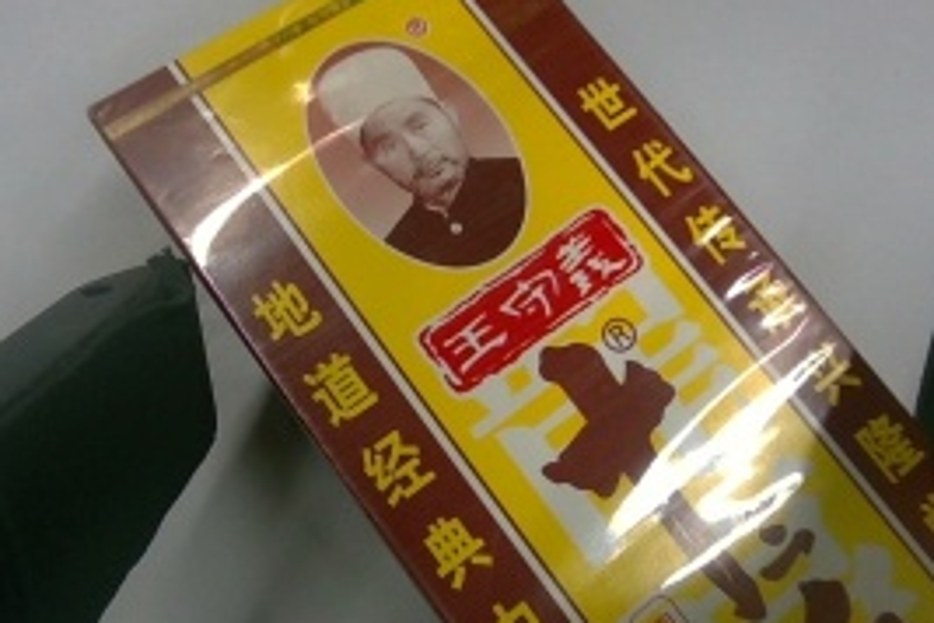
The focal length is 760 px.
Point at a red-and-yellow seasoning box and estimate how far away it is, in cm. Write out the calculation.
Pixel: (627, 453)
Opposite edges: (393, 545), (761, 238)
Span in pixels = √((761 - 393)² + (545 - 238)²) = 479 px
True span ≈ 5.7 cm
Depth = focal length × true span / span in pixels = 760 × 5.7 / 479 = 9.0 cm
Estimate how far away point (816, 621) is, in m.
0.08
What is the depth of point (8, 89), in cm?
11.4
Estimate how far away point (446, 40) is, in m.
0.10
